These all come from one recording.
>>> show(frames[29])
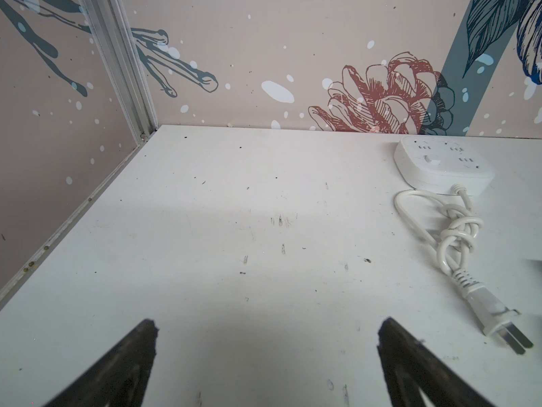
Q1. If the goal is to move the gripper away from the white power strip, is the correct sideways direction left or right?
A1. left

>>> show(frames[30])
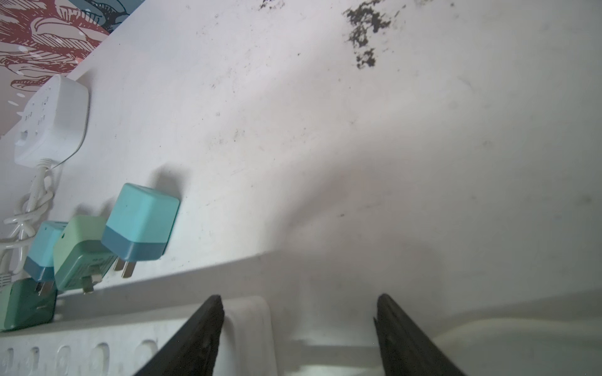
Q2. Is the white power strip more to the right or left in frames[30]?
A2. left

